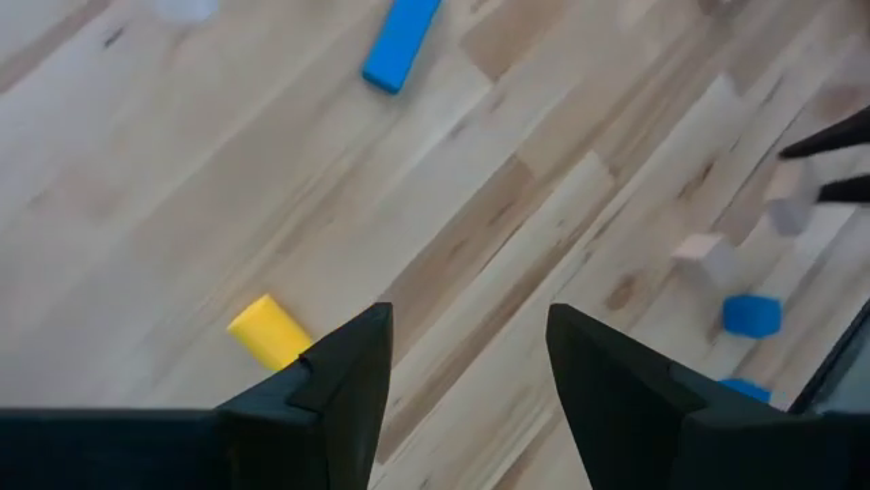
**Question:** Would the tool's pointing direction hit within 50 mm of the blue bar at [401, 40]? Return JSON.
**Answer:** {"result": false}

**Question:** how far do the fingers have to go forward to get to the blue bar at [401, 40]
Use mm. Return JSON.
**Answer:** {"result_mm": 205}

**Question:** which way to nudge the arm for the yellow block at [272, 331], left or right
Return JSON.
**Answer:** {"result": "left"}

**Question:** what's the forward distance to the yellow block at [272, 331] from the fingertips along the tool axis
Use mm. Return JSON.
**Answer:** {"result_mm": 129}

